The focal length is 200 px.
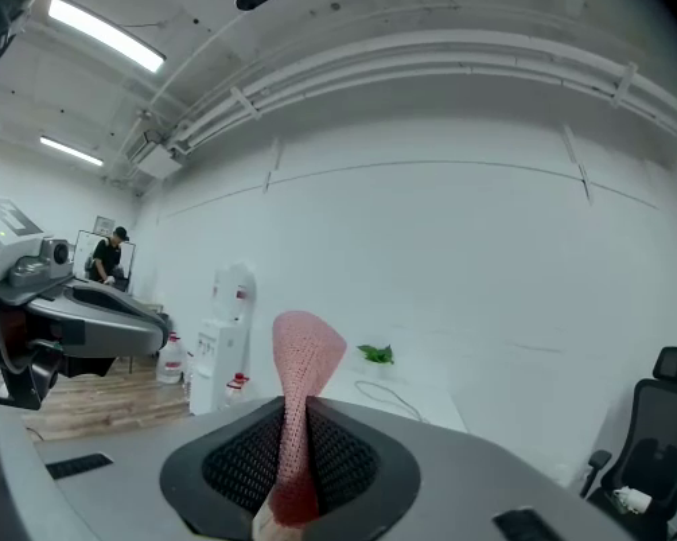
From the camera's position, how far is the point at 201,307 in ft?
5.845

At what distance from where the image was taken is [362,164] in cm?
147.4

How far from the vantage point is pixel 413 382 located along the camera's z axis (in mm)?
1035

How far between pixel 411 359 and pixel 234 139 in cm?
302.3

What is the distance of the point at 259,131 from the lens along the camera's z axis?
207.5cm

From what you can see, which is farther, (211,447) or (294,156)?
(294,156)

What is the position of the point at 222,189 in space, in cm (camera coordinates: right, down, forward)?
(-127.9, -97.0, 205.0)

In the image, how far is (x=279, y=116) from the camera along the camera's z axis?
6.590 ft

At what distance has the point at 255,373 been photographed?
1389 millimetres

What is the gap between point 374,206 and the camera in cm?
136.4

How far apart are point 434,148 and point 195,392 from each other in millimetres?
2565

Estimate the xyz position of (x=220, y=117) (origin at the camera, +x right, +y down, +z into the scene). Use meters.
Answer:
(-1.126, -1.616, 1.650)

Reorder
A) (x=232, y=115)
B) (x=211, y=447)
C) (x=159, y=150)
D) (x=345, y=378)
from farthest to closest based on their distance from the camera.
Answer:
(x=159, y=150)
(x=232, y=115)
(x=345, y=378)
(x=211, y=447)

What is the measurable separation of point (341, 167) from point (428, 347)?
1.383m

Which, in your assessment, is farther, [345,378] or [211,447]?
[345,378]

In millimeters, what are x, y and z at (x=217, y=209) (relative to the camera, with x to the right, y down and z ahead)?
(-1310, -717, 1997)

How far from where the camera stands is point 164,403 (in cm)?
117.4

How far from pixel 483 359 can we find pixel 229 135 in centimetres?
349.6

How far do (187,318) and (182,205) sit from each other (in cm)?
169.0

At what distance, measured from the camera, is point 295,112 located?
6.328 feet

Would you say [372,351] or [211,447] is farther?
[372,351]

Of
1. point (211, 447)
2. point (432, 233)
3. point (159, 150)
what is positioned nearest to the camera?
point (211, 447)

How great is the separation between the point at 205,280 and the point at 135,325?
2.117 metres
